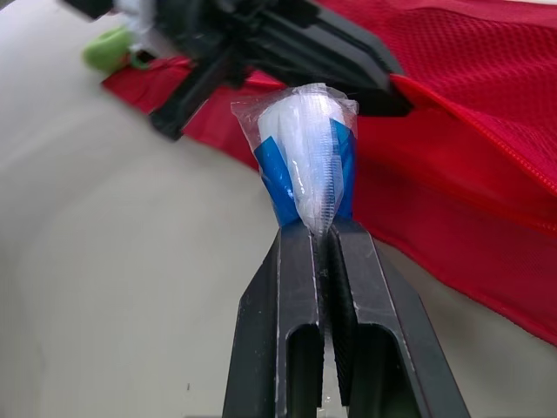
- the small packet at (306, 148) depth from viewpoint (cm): 9.7
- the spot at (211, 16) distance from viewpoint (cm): 13.5
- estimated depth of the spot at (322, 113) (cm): 10.2
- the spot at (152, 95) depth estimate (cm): 24.7
